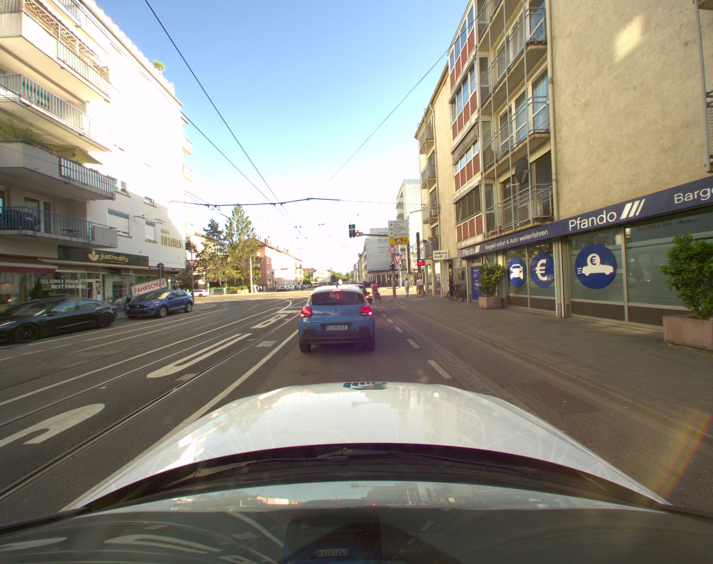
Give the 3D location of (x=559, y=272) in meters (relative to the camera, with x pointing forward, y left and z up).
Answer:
(8.25, -6.11, 0.25)

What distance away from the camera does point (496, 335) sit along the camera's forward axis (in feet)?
21.3

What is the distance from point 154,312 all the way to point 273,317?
7758 mm

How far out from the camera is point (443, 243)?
60.5 feet

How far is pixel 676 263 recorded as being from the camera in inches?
179

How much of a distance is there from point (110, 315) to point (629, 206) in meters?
18.6

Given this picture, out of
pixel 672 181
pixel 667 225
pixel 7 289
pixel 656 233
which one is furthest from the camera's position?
pixel 7 289

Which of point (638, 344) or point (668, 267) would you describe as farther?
point (638, 344)

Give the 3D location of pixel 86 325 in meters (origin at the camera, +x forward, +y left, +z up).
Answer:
(11.24, 11.59, -1.88)

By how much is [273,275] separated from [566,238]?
61602 mm

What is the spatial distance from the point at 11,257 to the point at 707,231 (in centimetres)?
2294

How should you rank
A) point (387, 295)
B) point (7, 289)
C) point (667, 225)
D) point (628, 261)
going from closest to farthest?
point (628, 261) → point (667, 225) → point (7, 289) → point (387, 295)

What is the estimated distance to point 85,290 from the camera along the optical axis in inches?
716

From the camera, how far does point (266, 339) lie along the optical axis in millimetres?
7389

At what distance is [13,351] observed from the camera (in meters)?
7.75

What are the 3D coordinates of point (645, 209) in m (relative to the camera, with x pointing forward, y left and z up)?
(5.46, -5.80, 1.44)

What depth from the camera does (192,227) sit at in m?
26.9

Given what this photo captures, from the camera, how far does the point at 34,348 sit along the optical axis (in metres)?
7.87

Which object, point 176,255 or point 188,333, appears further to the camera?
point 176,255

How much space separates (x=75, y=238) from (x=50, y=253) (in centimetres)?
230

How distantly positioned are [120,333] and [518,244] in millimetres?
15326

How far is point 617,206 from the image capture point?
19.6 feet

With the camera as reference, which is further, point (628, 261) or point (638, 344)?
point (628, 261)
